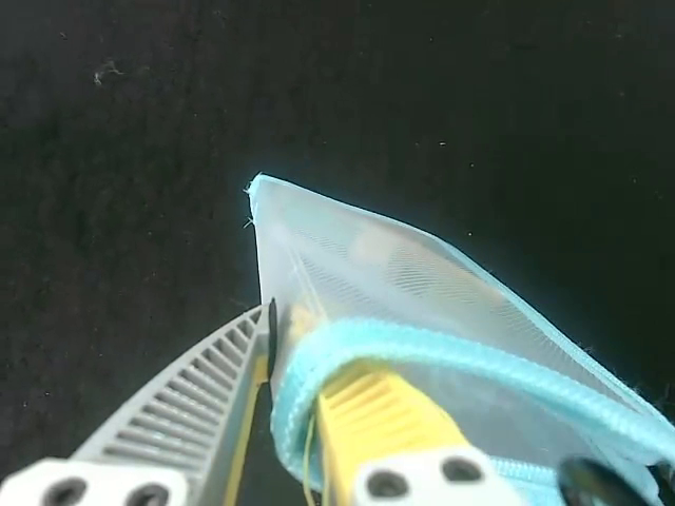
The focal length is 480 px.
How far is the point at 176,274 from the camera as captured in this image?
30.0cm

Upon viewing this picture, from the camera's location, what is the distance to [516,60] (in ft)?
1.10

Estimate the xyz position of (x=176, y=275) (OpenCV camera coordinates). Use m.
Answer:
(-0.094, 0.018, 0.300)

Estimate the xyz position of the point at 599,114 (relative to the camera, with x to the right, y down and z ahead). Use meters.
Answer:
(0.189, -0.092, 0.333)

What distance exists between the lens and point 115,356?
29.2 centimetres

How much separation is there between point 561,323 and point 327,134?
0.641ft

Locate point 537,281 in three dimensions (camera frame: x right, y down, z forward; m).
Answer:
(0.137, 0.023, 0.313)

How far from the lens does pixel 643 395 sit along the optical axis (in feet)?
1.01

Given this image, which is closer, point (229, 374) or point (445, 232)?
point (229, 374)

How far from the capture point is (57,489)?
0.07 meters

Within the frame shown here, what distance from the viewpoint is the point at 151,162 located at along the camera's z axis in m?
0.31

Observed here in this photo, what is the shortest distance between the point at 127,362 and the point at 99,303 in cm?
4.0

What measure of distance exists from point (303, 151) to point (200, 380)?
0.761 feet

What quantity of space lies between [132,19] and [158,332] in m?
0.21

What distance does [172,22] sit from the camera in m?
0.33

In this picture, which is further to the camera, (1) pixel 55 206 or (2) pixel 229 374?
(1) pixel 55 206

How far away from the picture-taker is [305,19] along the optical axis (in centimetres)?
33.1

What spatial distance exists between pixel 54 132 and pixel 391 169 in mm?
220

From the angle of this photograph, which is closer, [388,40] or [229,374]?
[229,374]

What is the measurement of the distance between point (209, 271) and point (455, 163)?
0.18 meters

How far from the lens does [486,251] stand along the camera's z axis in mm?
314
